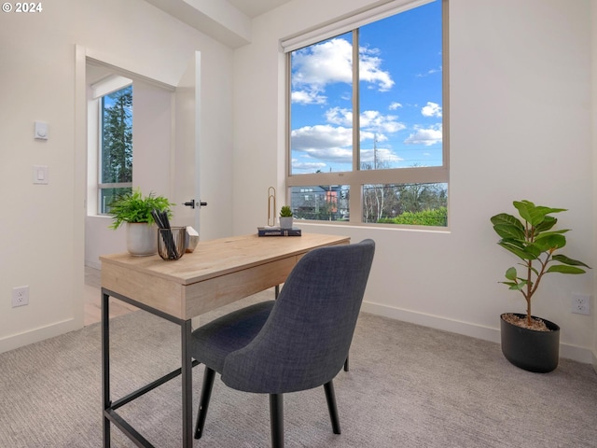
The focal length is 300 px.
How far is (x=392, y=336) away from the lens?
7.25ft

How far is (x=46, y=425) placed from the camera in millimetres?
1286

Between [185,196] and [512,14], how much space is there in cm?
269

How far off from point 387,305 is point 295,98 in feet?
7.55

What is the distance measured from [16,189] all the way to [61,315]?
3.00 ft

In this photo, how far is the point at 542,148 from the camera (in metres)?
1.95

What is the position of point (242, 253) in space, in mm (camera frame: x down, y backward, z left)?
(122, -1253, 234)

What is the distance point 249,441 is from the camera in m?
1.22

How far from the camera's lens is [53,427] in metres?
1.27

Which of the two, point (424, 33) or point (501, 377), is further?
point (424, 33)

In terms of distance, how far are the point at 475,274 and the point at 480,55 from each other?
5.14 feet

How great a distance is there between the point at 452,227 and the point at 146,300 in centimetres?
212

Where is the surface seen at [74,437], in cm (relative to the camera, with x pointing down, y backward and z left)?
(86, -122, 91)

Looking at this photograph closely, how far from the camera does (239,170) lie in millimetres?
3459

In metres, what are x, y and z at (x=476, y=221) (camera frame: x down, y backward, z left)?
(-0.02, -2.17, -1.28)

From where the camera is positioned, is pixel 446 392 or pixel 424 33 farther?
pixel 424 33

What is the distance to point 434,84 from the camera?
2492 millimetres

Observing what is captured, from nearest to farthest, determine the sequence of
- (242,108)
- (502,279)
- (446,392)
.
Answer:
(446,392)
(502,279)
(242,108)

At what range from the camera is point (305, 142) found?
320 cm

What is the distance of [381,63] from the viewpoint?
274 cm

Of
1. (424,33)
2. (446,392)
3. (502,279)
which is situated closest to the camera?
(446,392)

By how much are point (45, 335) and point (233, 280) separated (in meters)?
1.95
